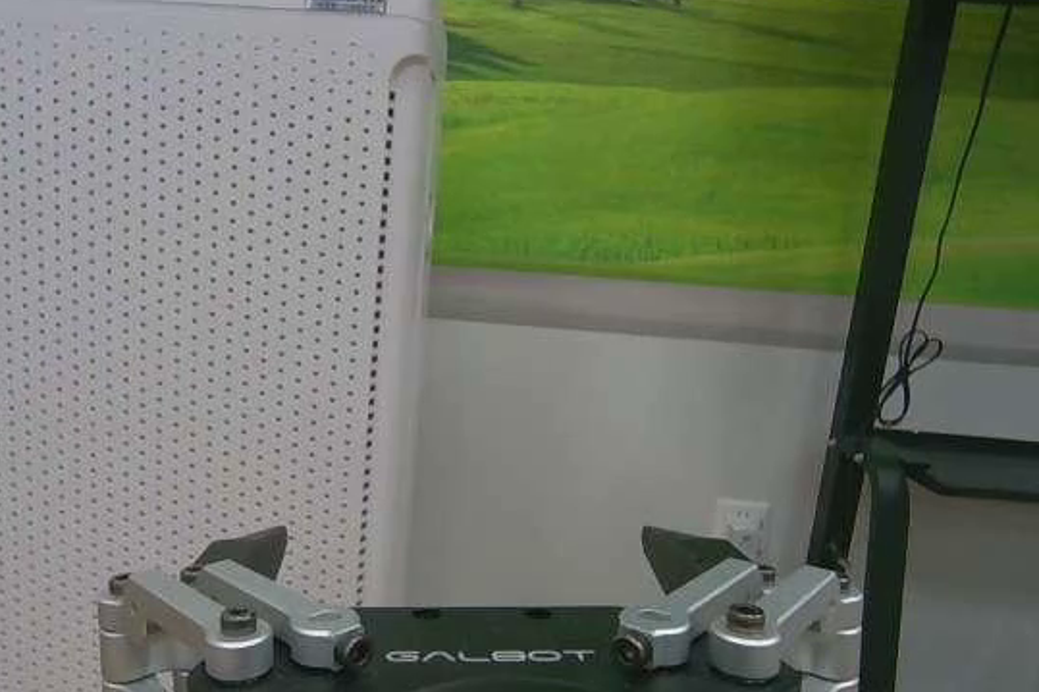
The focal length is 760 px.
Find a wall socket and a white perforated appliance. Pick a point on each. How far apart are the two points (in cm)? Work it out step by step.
Wall socket: at (743, 521), depth ≈ 123.3 cm
White perforated appliance: at (143, 172), depth ≈ 70.2 cm
Offset in the image plane ≈ 88.9 cm
Depth offset = 123.3 - 70.2 = 53.1 cm
Straight-line distance = √(offset in the image plane² + depth offset²) = √(88.9² + 53.1²) = 103.6 cm
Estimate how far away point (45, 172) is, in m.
0.710
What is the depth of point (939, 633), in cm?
125.0
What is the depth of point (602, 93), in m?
1.142
